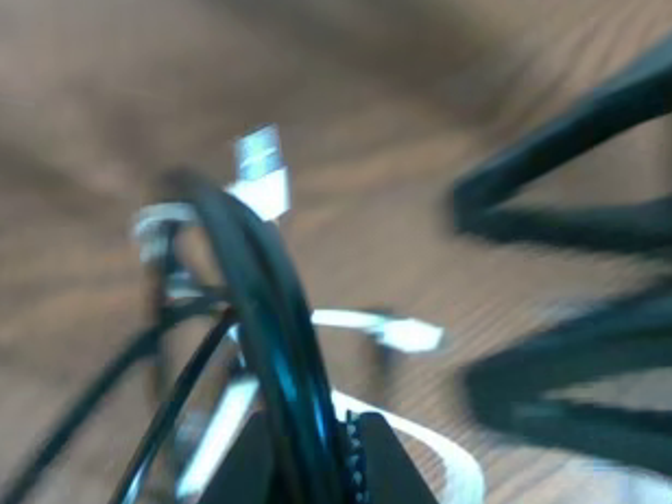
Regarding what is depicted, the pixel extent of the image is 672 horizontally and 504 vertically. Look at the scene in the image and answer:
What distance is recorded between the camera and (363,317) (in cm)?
34.0

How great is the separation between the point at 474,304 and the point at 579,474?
0.103m

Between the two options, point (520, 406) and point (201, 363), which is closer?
point (520, 406)

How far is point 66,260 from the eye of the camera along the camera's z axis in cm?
27.5

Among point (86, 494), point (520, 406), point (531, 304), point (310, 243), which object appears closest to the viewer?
point (520, 406)

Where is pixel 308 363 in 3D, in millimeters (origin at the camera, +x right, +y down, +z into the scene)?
(-4, 14, 90)

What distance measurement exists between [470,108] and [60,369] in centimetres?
28.1

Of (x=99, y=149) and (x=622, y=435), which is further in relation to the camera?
(x=99, y=149)

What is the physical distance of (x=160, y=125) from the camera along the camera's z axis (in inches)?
12.40

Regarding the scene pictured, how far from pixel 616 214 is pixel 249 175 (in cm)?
18.5

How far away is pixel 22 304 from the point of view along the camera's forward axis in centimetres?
26.2

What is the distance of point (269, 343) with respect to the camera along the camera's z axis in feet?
0.292

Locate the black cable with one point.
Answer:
[260, 300]

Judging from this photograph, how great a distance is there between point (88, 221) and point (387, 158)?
165 millimetres

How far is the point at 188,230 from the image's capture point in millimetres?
307

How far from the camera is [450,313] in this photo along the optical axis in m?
0.368

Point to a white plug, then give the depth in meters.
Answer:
(260, 156), 0.338 meters

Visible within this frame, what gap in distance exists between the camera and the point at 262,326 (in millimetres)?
91

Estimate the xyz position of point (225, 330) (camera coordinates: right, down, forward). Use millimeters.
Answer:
(-47, 33, 301)
